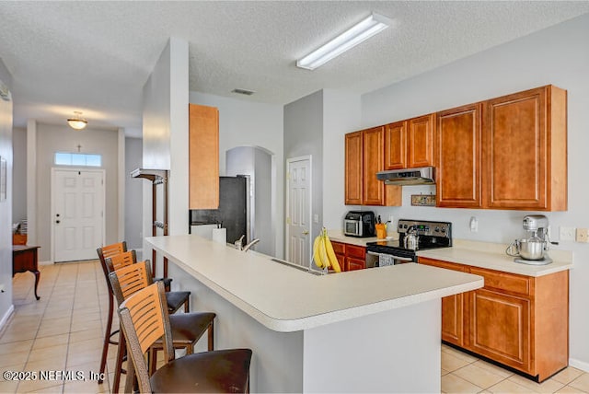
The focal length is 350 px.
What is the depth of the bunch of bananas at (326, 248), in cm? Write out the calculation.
Edge pixels: (323, 227), (339, 272)
Physical size ≈ 31.8 cm
Size in the image = sqrt((339 - 323)^2 + (272 - 227)^2) = 48 px
Depth = focal length * physical size / size in the image = 350 * 31.8 / 48 = 231.9 cm
